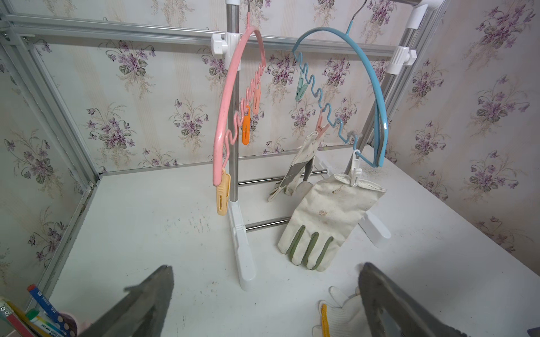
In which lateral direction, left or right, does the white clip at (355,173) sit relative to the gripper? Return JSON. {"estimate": "right"}
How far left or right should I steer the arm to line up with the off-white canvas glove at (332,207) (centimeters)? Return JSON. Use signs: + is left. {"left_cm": -15.0}
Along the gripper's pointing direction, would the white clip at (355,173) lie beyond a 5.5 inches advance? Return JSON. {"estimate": true}
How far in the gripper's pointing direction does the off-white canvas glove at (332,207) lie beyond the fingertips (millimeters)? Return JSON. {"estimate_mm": 281}
